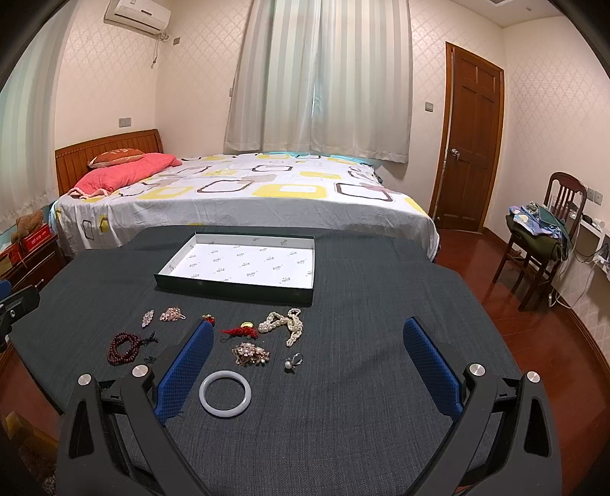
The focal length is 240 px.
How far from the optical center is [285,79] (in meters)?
1.577

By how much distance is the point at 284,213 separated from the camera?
28.98 inches

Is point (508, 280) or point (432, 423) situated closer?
point (432, 423)

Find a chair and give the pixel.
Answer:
(555,268)

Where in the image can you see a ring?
(292, 361)

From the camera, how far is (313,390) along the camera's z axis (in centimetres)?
26.8

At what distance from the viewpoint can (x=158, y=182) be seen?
1053mm

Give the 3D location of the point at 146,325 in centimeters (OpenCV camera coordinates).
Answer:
(-28.5, 12.3, 32.8)

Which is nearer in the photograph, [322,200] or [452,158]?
[322,200]

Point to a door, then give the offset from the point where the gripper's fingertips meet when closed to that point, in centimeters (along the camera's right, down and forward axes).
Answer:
[470,145], offset (163.1, -114.7, 160.9)

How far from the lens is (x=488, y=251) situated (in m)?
1.853

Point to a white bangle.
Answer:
(225, 392)

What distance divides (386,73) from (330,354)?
85.98 inches

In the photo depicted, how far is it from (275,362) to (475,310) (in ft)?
1.366

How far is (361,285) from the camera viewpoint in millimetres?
470

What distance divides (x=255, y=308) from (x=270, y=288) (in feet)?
0.151

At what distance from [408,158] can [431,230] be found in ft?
5.061

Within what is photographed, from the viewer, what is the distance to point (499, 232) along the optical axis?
195.2 centimetres

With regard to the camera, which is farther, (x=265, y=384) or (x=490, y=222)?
(x=490, y=222)

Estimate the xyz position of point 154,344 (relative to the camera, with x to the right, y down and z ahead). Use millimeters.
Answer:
(-250, 144, 300)

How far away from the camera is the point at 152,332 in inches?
12.55

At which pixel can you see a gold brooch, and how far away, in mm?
[249, 353], 297 mm

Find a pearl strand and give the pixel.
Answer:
(281, 320)
